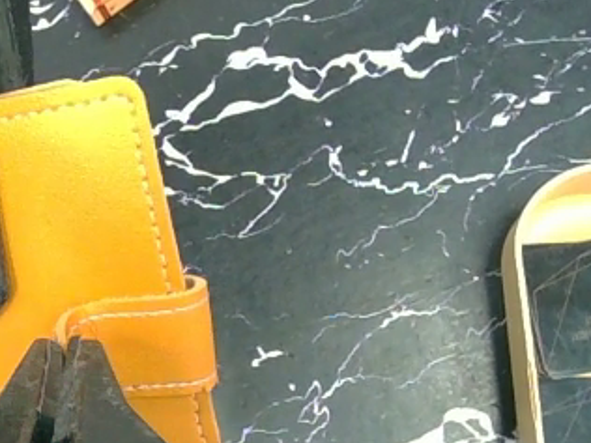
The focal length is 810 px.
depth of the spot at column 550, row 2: 44.7 cm
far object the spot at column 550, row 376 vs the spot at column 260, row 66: the spot at column 260, row 66
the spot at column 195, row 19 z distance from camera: 45.6 cm
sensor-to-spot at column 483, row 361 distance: 40.6 cm
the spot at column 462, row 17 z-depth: 44.8 cm
